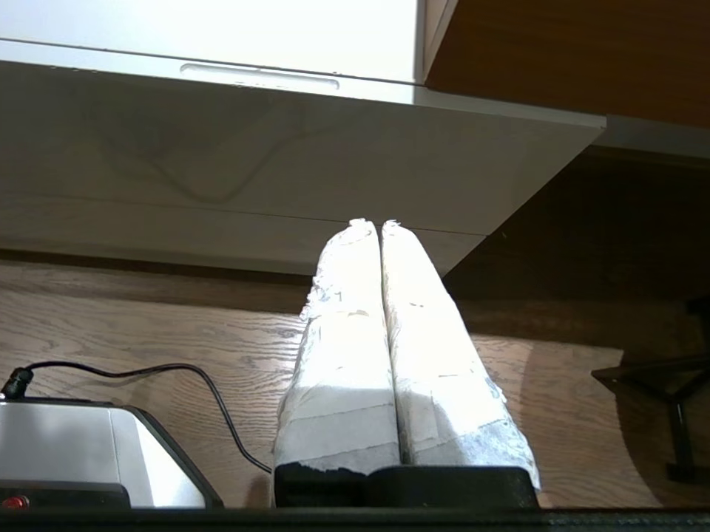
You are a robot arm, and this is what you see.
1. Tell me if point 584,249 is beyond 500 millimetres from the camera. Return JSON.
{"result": true}
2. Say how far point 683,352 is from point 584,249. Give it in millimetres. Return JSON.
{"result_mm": 268}
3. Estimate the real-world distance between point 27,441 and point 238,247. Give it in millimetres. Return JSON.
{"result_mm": 359}
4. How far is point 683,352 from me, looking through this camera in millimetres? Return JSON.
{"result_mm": 943}
